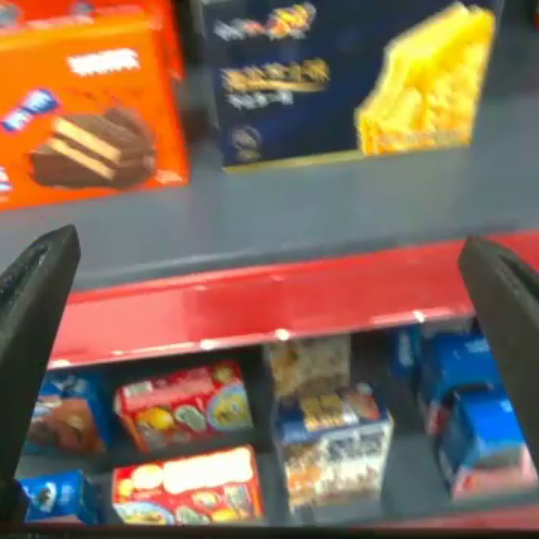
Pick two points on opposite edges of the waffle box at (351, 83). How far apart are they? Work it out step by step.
Physical size ~ 16.3 cm
Edge pixels: (211, 83), (482, 83)
Size in the image = 482 - 211 = 271 px
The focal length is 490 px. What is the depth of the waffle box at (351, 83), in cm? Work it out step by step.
Distance from the camera = focal length * physical size / size in the image = 490 * 16.3 / 271 = 29.5 cm
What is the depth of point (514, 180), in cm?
28.4
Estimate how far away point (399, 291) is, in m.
0.262
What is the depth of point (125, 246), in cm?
27.8
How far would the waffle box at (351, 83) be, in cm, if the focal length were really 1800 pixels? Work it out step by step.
Distance from the camera = focal length * physical size / size in the image = 1800 * 16.3 / 271 = 108.3 cm
